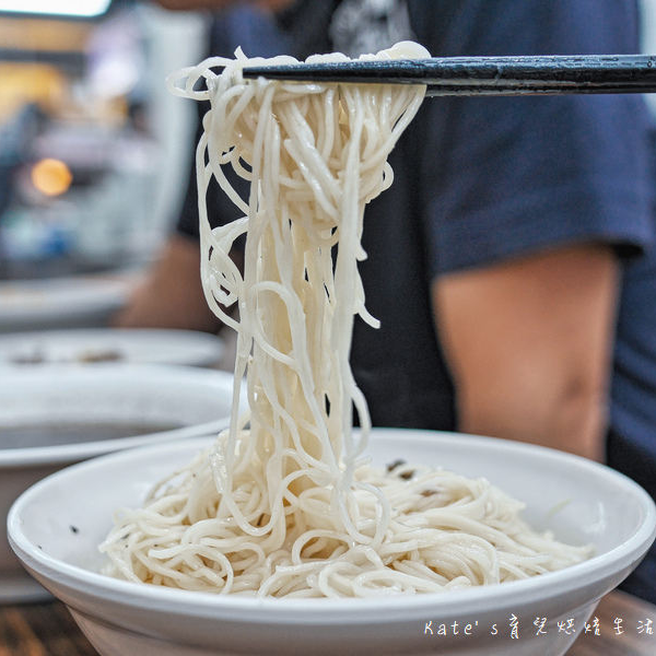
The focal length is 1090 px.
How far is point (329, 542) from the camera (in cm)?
35.3
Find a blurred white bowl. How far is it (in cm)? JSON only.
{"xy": [82, 348], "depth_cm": 67.1}
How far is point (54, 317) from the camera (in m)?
0.82
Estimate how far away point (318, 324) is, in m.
0.37
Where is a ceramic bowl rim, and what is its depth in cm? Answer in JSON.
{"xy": [336, 608], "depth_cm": 28.7}
